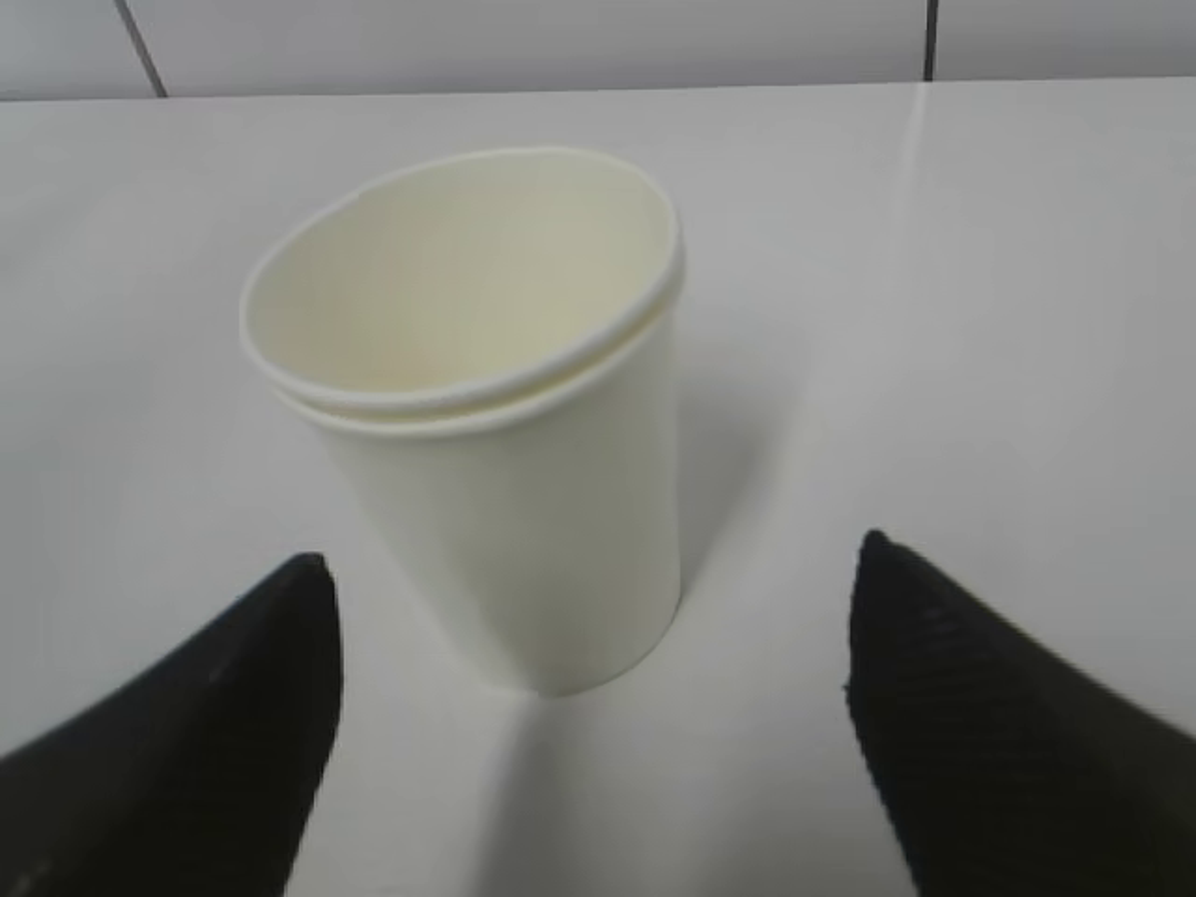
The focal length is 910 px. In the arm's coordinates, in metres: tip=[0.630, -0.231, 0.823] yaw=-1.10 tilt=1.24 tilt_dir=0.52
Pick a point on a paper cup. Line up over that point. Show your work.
Paper cup: at (490, 421)
Going straight down, the gripper lands at: (638, 815)
Offset right in the image ≈ -0.012 m
Offset up in the image ≈ 0.023 m
Image right, in the arm's axes = (cos(yaw), sin(yaw)) = (cos(-1.10), sin(-1.10)) = (0.454, -0.891)
Image up, in the arm's axes = (-sin(yaw), cos(yaw)) = (0.891, 0.454)
Move = offset right × image right + offset up × image up = -0.012 × (0.454, -0.891) + 0.023 × (0.891, 0.454) = (0.015, 0.021) m
Target = tip + move = (0.630, -0.231) + (0.015, 0.021) = (0.645, -0.210) m
Distance to move = √(0.015² + 0.021²) = 0.026 m
Lined up before moving (within 0.02 m)? 0.026 ≥ 0.02, so no
